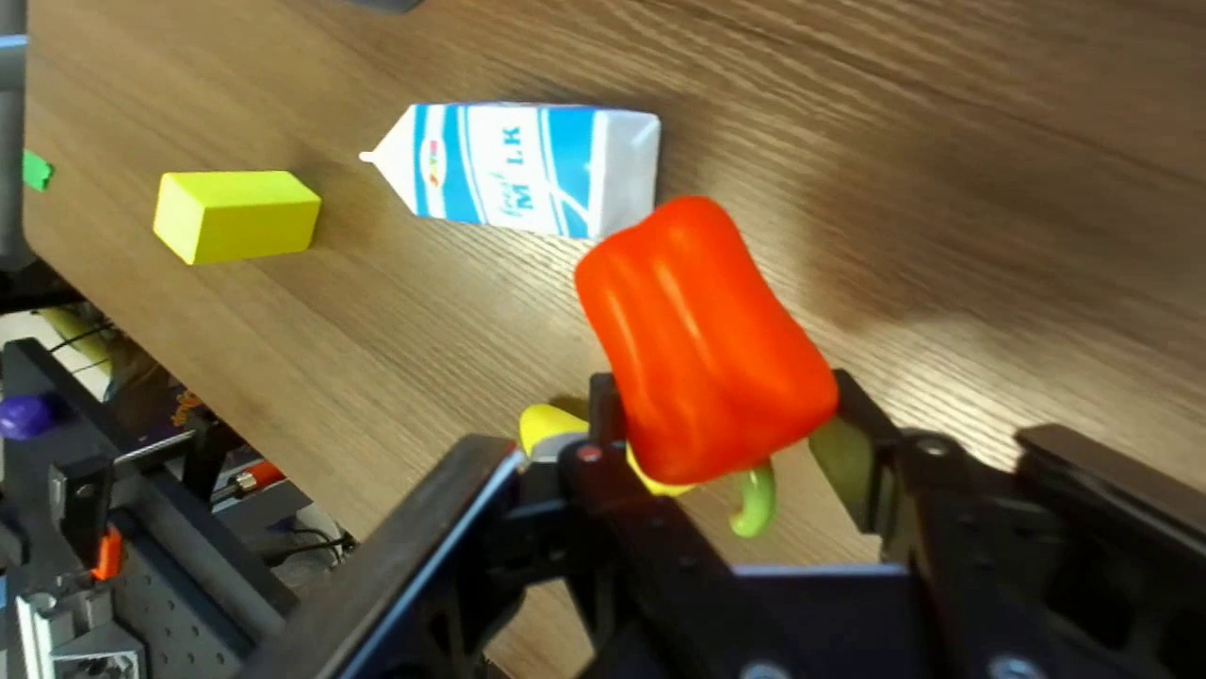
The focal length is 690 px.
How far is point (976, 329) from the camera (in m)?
0.201
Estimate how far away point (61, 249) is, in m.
0.465
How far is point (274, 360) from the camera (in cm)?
37.2
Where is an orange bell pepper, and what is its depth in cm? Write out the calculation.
Pixel: (692, 321)
Edge pixels: (625, 230), (761, 463)
Apparent size = sqrt((761 - 625)^2 + (463 - 230)^2) = 270 px
Real size ≈ 5.7 cm
Distance = focal length * real size / apparent size = 690 * 5.7 / 270 = 14.6 cm
